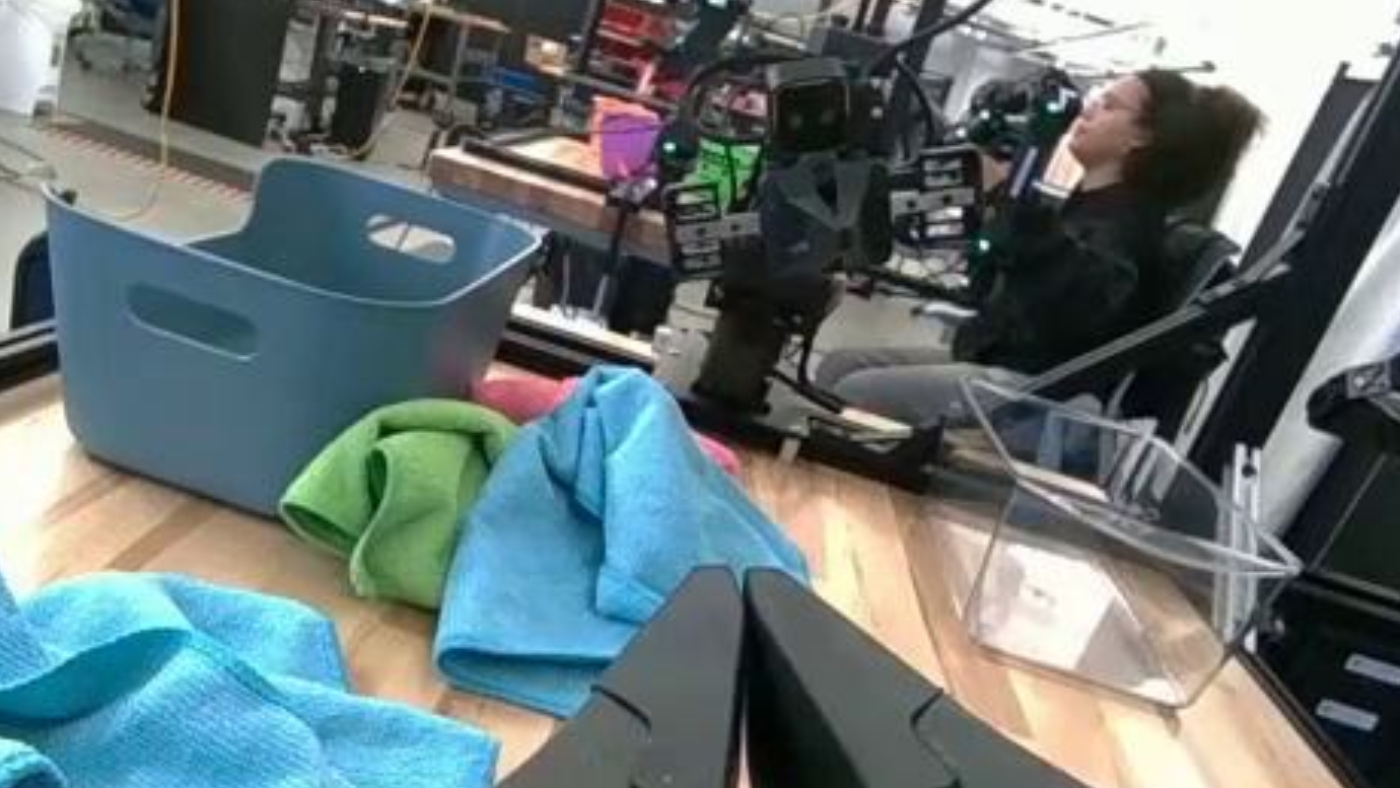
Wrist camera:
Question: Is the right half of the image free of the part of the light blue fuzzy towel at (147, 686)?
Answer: yes

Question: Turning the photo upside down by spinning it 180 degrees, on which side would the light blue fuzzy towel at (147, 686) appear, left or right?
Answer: right

